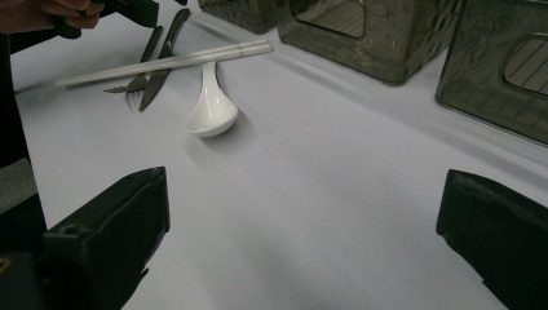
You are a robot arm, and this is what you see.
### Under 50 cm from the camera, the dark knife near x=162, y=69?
yes

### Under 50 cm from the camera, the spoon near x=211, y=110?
yes

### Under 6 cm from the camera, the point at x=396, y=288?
no

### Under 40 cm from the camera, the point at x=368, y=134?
yes

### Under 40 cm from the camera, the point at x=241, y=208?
yes

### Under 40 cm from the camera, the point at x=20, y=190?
no

